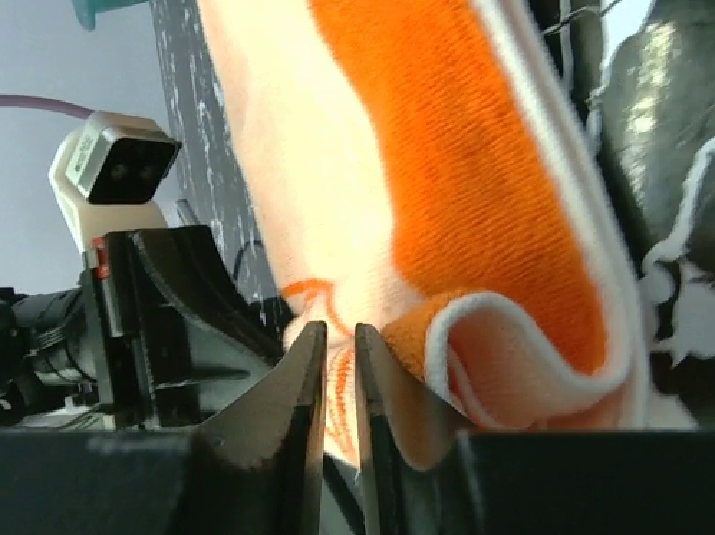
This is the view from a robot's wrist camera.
Compared with the jaws, the towel at pixel (424, 184) is off to the right.
